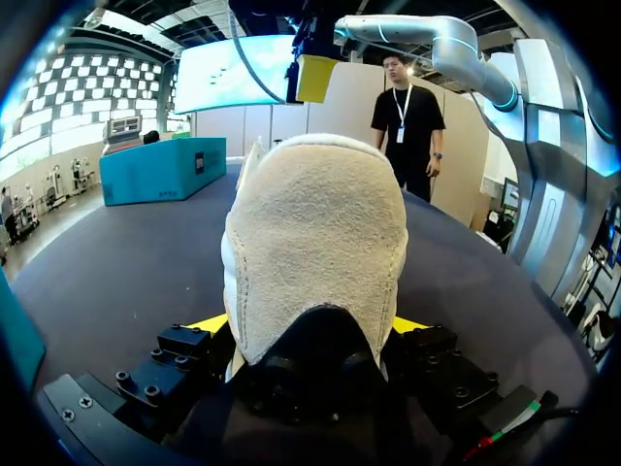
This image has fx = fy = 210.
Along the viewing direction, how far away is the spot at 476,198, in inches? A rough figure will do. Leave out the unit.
84

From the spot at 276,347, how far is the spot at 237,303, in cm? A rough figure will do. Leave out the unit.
2

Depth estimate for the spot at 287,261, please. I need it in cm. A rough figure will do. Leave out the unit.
6

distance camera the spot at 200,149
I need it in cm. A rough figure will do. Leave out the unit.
45

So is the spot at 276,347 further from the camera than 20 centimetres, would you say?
no

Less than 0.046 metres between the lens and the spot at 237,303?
no

